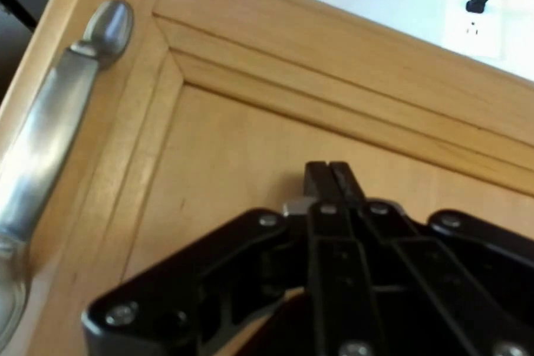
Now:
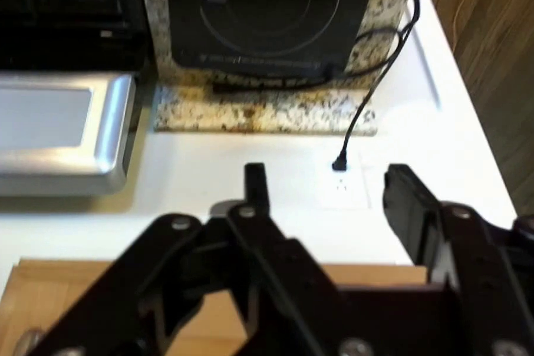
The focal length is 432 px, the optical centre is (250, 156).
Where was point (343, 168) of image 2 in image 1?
[479, 9]
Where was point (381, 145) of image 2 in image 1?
out of view
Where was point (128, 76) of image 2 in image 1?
out of view
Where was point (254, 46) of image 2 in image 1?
out of view
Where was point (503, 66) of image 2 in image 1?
out of view
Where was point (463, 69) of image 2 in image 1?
out of view
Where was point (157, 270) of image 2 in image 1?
on the gripper
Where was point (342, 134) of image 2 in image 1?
out of view
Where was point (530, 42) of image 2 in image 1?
out of view
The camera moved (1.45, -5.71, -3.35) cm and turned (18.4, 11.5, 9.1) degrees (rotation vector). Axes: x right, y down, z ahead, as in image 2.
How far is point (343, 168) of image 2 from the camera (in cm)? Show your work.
Match in image 1: (479, 9)
Lens distortion: small
Corrected for the turn = (479, 9) rotated by (-18.4, -11.5, -9.1) degrees = (355, 135)
Disparity in y = 135 − 168 = -33 px
Pixels from centre = 135 − 156 = -21 px
Depth = (focal length × move down − pixels from centre × move ahead) ÷ disparity = (432 × (-5.71) − (-21) × (-3.35)) ÷ (-33) = (-2466.72 − 70.35) ÷ (-33) = -2537.07 ÷ (-33) = 76.9 cm
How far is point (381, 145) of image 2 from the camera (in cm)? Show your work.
Match in image 1: out of view, so can't triangulate
Depth by eye ≈ 80.5 cm
